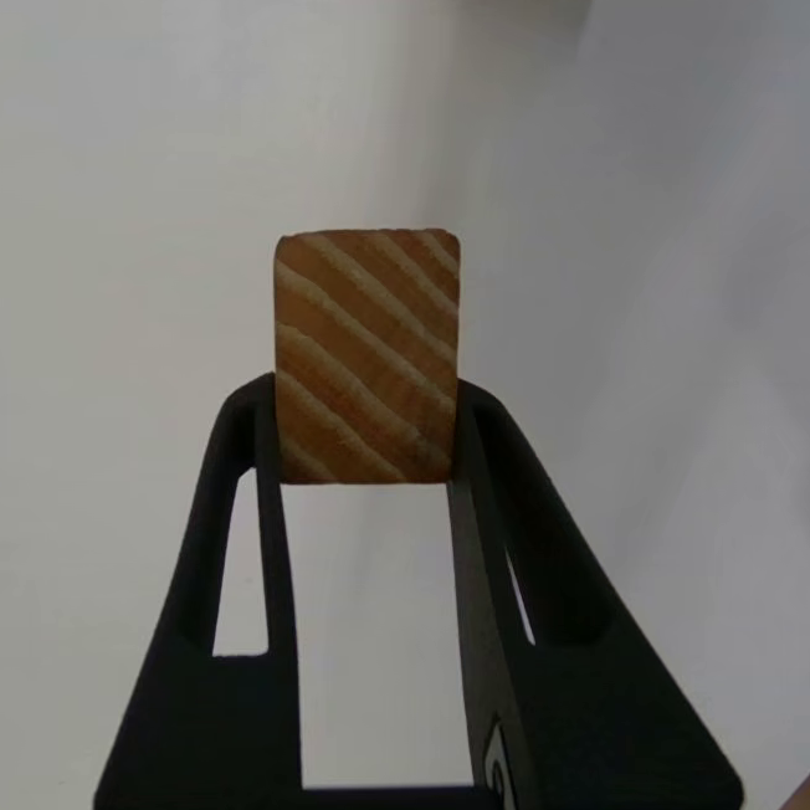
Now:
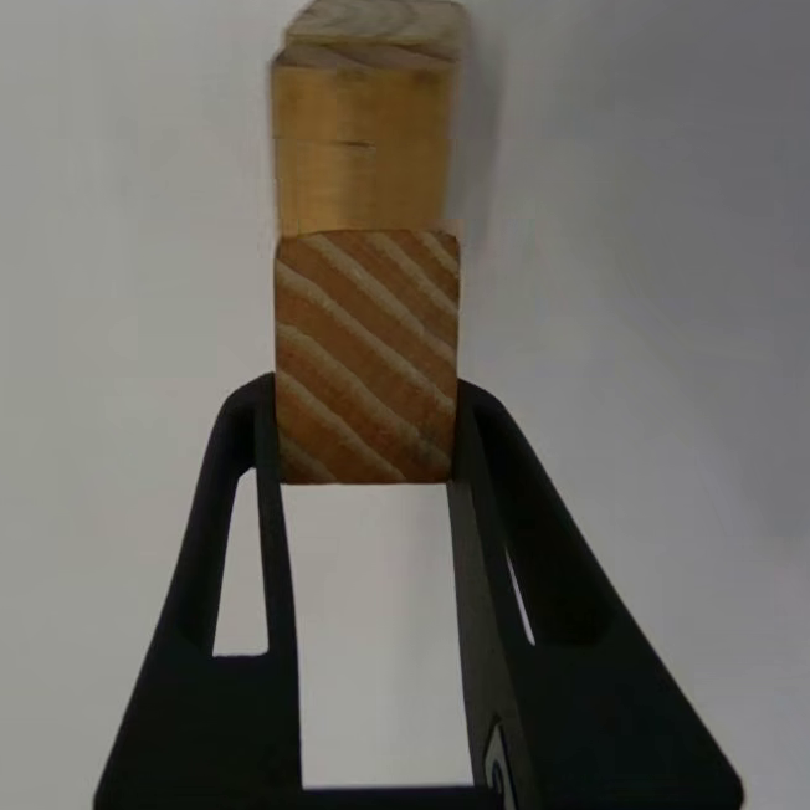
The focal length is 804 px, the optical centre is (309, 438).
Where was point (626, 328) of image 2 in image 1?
[744, 35]
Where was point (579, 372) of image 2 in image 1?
[688, 89]
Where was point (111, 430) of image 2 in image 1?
[166, 175]
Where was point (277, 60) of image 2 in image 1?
out of view
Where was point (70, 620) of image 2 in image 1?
[58, 449]
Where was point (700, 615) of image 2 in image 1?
[751, 394]
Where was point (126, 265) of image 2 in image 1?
out of view
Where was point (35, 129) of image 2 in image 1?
out of view
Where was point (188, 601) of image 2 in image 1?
on the gripper
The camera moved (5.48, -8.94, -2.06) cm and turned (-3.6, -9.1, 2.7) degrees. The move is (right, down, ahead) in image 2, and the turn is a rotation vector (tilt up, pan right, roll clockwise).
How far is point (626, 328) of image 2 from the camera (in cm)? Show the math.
Same point in image 1: (744, 35)
Lens distortion: small
Without the rotation = (744, 35) rotated by (3.6, 9.1, -2.7) degrees = (923, -106)
Parallax in y = -106 − 328 = -434 px
Pixels from centre = -106 − 438 = -544 px
Depth = (focal length × move down − pixels from centre × move ahead) ÷ parallax = (804 × (-8.94) − (-544) × (-2.06)) ÷ (-434) = (-7187.76 − 1120.64) ÷ (-434) = -8308.4 ÷ (-434) = 19.1 cm
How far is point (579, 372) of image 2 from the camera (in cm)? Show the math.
Same point in image 1: (688, 89)
Lens distortion: small
Without the rotation = (688, 89) rotated by (3.6, 9.1, -2.7) degrees = (853, -33)
Parallax in y = -33 − 372 = -405 px
Pixels from centre = -33 − 438 = -471 px
Depth = (focal length × move down − pixels from centre × move ahead) ÷ parallax = (804 × (-8.94) − (-471) × (-2.06)) ÷ (-405) = (-7187.76 − 970.26) ÷ (-405) = -8158.02 ÷ (-405) = 20.1 cm
